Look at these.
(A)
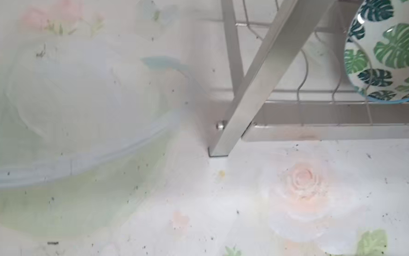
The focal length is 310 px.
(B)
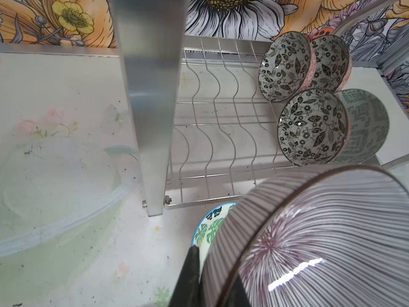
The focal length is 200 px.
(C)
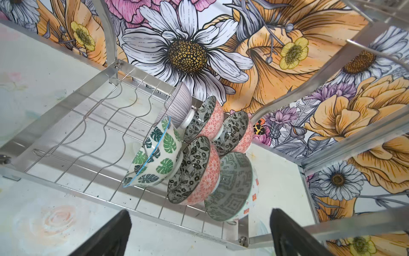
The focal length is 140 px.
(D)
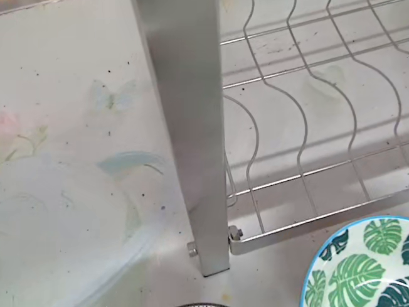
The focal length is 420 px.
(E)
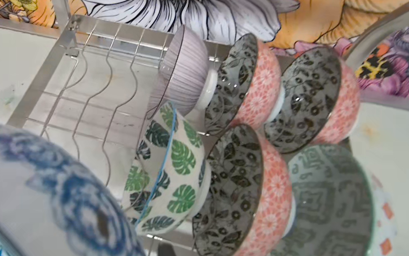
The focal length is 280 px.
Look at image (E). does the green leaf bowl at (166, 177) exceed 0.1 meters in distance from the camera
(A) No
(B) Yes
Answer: B
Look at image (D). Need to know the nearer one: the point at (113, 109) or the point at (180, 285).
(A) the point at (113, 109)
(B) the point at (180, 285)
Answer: B
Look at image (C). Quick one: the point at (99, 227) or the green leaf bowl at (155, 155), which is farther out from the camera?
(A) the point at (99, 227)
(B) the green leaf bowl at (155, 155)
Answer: A
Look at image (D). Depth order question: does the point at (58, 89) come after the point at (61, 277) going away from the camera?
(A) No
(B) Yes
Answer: B
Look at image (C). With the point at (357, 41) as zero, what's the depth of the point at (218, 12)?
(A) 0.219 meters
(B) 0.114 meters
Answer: B
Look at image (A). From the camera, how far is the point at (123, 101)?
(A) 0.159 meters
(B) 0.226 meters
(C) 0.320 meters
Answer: C
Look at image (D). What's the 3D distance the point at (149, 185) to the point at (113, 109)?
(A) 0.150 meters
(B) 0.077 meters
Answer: B
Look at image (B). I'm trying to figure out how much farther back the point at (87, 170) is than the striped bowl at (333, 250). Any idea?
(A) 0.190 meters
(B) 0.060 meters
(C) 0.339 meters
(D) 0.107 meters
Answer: A
